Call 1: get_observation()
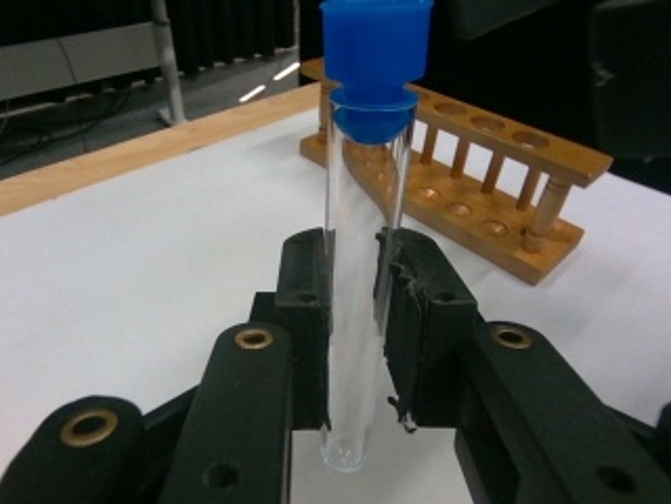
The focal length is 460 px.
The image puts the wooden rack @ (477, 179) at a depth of 38.7 centimeters.
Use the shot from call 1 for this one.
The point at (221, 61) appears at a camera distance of 234.8 centimeters.
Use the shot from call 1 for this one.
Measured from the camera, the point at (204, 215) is 35.3 centimeters away.
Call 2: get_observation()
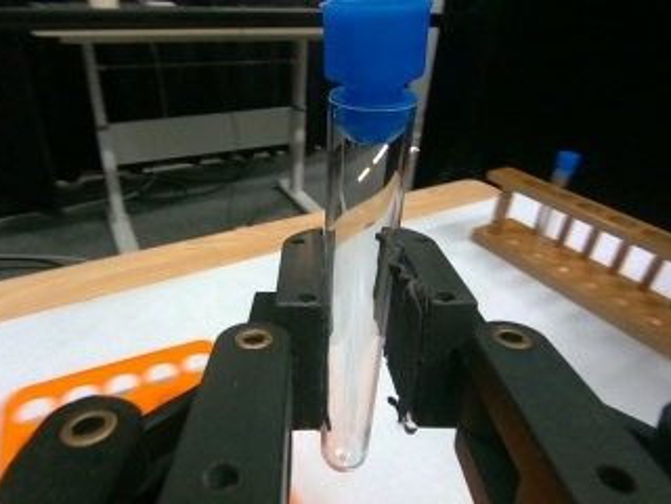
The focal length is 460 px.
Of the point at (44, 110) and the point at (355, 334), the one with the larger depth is the point at (44, 110).
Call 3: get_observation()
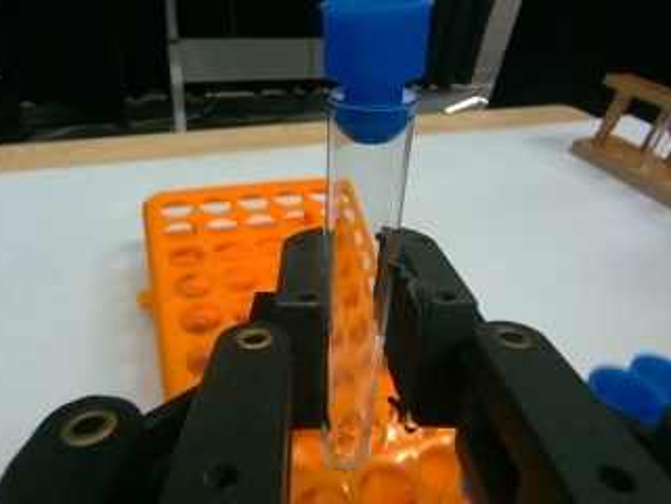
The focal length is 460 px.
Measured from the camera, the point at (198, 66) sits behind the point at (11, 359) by 140.9 centimeters.
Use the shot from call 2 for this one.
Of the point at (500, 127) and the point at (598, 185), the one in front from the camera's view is the point at (598, 185).
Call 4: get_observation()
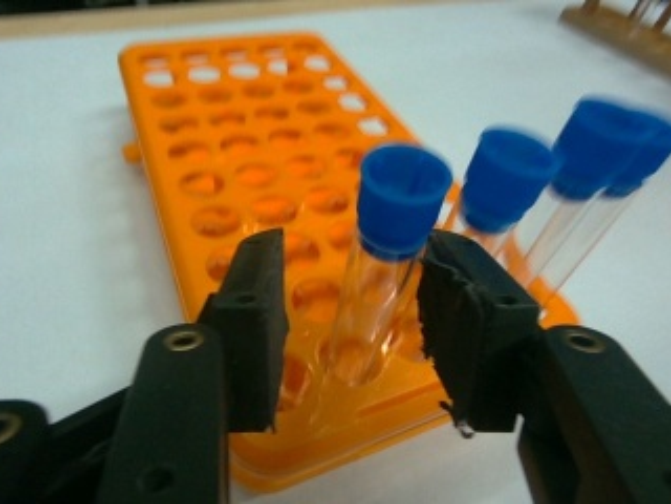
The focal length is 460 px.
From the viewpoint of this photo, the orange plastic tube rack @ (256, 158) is 19.7 centimeters away.
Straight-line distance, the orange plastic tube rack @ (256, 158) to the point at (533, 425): 15.6 centimeters.
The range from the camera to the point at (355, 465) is 16.3 centimeters.
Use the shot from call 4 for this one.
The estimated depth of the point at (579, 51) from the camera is 45.7 centimeters.
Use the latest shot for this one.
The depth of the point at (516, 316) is 7.3 centimeters.
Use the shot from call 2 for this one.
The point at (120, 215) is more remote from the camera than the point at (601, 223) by 125.1 centimeters.
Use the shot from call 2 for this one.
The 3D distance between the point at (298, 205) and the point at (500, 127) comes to 91.3 centimeters.
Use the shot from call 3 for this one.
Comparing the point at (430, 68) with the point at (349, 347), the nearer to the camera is the point at (349, 347).
